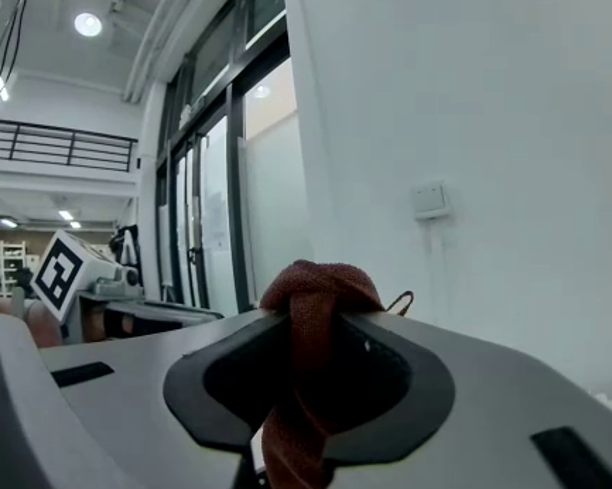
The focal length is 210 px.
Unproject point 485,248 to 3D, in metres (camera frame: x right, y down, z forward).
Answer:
(0.394, 0.024, 0.394)

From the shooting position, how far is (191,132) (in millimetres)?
2077

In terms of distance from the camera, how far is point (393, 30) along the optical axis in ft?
1.379

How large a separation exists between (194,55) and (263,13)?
80.43 inches

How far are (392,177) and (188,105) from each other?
9.216 ft

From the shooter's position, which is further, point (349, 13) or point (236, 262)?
point (236, 262)

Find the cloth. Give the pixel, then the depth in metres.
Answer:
(313,308), 0.100 metres

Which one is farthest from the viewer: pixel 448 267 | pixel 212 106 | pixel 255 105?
pixel 212 106

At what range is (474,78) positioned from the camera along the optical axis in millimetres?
331

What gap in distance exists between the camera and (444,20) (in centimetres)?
32.1

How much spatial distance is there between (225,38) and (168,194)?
2.142m

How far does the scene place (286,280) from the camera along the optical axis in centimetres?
10.4

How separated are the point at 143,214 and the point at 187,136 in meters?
1.752

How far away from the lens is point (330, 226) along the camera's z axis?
0.641 meters

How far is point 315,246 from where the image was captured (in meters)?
0.677

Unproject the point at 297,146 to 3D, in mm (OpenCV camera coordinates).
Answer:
(-51, -563, 1141)

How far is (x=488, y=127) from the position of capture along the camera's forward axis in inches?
13.53

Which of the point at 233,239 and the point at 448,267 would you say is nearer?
the point at 448,267
